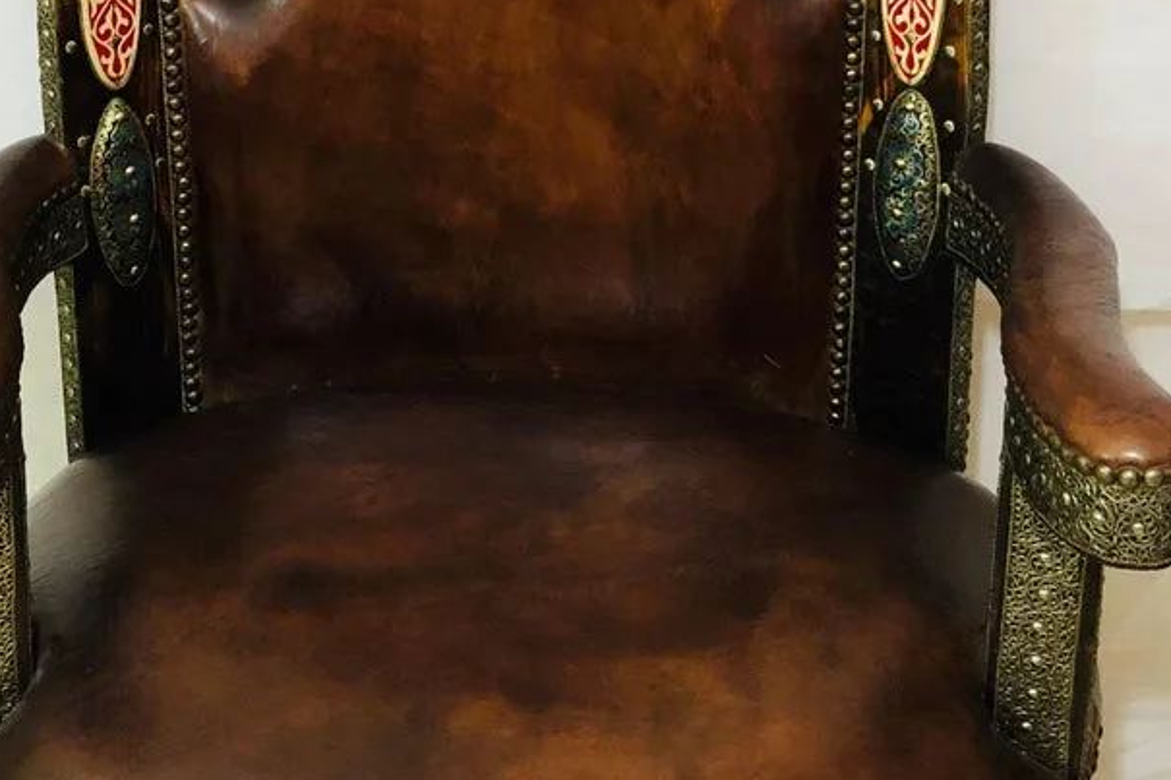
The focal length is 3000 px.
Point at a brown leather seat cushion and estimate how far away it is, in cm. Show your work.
Location: (506, 676)
Opposite edges: (39, 676), (972, 676)
Apparent size = 972 - 39 = 933 px
Real size ≈ 53.4 cm
Distance = focal length × real size / apparent size = 3000 × 53.4 / 933 = 171.7 cm
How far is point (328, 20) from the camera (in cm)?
197.8
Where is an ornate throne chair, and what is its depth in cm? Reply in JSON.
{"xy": [519, 144], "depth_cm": 199.6}
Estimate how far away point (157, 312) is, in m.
2.02
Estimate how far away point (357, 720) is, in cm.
168.4
